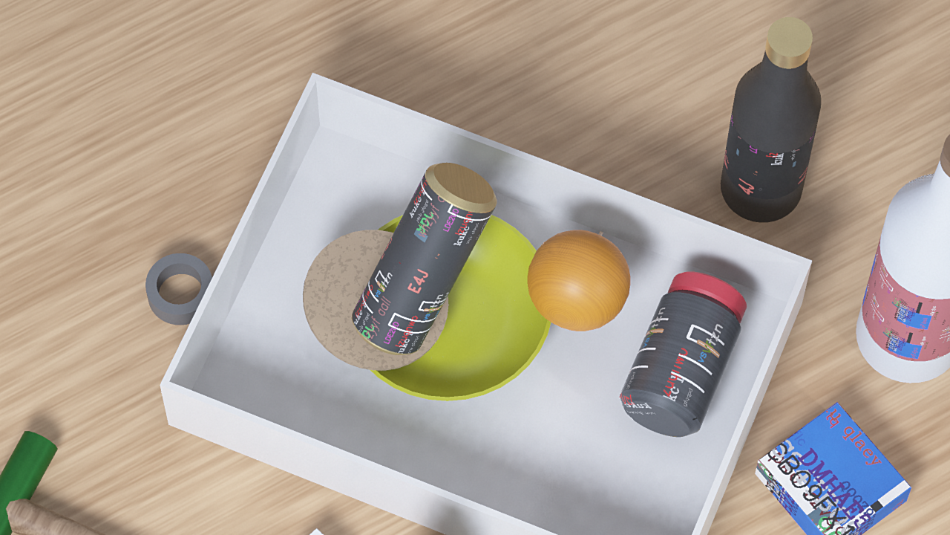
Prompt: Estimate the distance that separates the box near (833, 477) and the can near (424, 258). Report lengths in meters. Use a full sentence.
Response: The box near (833, 477) and the can near (424, 258) are 0.3 m apart.

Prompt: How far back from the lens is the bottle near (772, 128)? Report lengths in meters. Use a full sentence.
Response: From the look of it, the bottle near (772, 128) is 2.3 m from the camera.

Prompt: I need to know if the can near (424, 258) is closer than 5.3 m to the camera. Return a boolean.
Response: True

